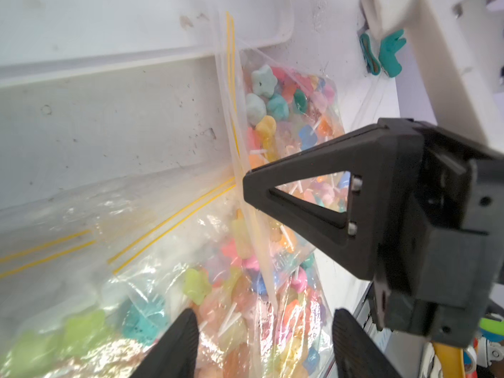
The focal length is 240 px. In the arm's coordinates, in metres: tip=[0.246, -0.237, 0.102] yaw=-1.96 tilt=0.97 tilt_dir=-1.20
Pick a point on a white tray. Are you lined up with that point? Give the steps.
White tray: at (20, 28)
Where the gripper would land, going straight down: (176, 286)
Gap right in the picture ≈ -0.078 m
Gap up in the picture ≈ 0.114 m
Picture right, in the arm's axes = (cos(yaw), sin(yaw)) = (cos(-1.96), sin(-1.96)) = (-0.379, -0.925)
Picture up, in the arm's axes = (-sin(yaw), cos(yaw)) = (0.925, -0.379)
Move = gap right * picture right + gap up * picture up = -0.078 * (-0.379, -0.925) + 0.114 * (0.925, -0.379) = (0.135, 0.029) m
Target = tip + move = (0.246, -0.237) + (0.135, 0.029) = (0.381, -0.208) m
Distance to move = sqrt(0.135^2 + 0.029^2) = 0.138 m
Lined up (within 0.02 m)? 0.138 >= 0.02, so no
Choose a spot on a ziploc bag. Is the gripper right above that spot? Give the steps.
Ziploc bag: at (278, 101)
Where the gripper would land, going straight down: (176, 286)
Gap right in the picture ≈ 0.080 m
Gap up in the picture ≈ 0.135 m
Picture right, in the arm's axes = (cos(yaw), sin(yaw)) = (cos(-1.96), sin(-1.96)) = (-0.379, -0.925)
Picture up, in the arm's axes = (-sin(yaw), cos(yaw)) = (0.925, -0.379)
Move = gap right * picture right + gap up * picture up = 0.080 * (-0.379, -0.925) + 0.135 * (0.925, -0.379) = (0.095, -0.125) m
Target = tip + move = (0.246, -0.237) + (0.095, -0.125) = (0.341, -0.362) m
Distance to move = sqrt(0.095^2 + (-0.125)^2) = 0.157 m
Lined up (within 0.02 m)? 0.157 >= 0.02, so no
